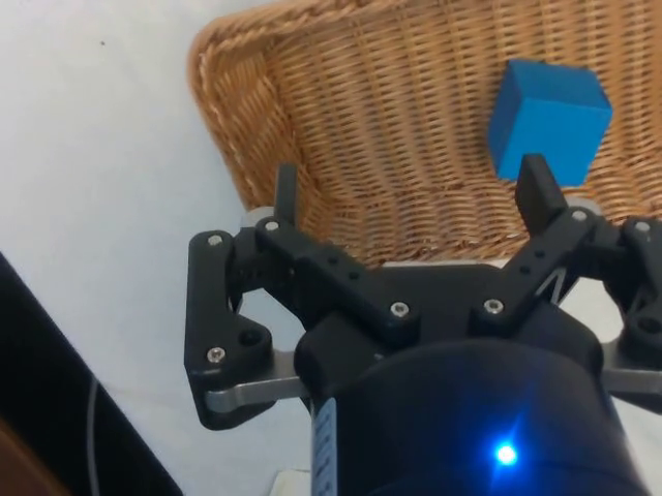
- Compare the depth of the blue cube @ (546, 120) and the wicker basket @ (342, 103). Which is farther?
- Farther: the wicker basket
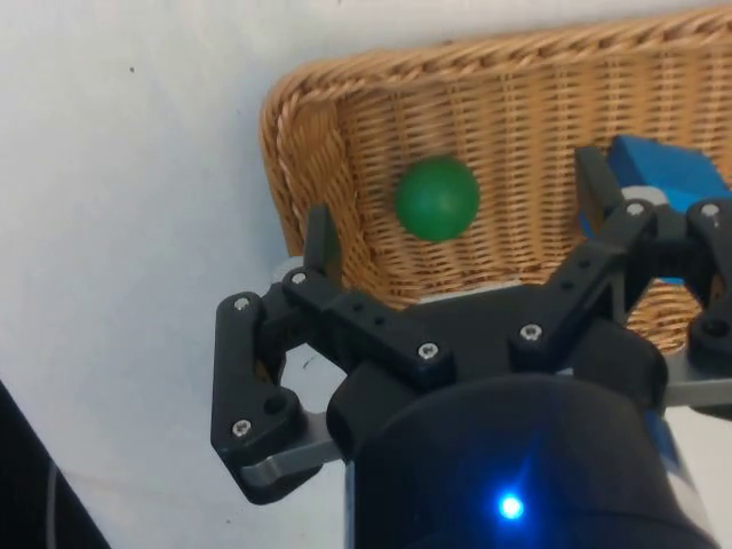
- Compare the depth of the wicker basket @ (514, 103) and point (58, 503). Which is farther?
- Farther: point (58, 503)
